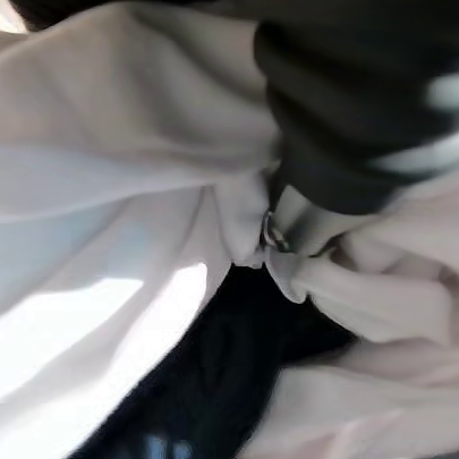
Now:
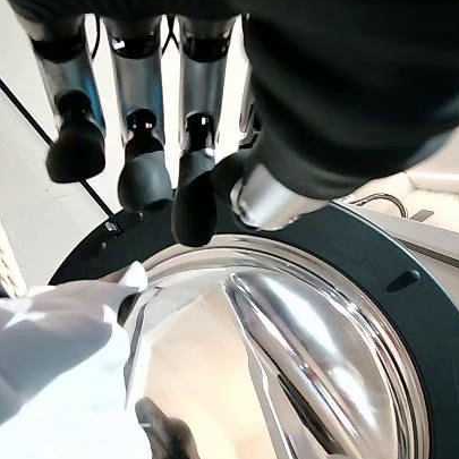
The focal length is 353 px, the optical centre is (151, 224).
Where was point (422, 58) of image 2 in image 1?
on the gripper
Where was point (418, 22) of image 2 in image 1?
on the gripper
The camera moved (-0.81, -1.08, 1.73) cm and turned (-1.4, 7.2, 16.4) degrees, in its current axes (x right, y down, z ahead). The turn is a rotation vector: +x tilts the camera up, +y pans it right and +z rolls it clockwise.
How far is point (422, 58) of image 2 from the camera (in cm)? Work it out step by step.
Match in image 1: it moves with the camera, so can't triangulate
Estimated depth ≈ 5.0 cm
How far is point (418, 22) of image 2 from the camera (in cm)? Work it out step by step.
Match in image 1: it moves with the camera, so can't triangulate
Estimated depth ≈ 5.0 cm
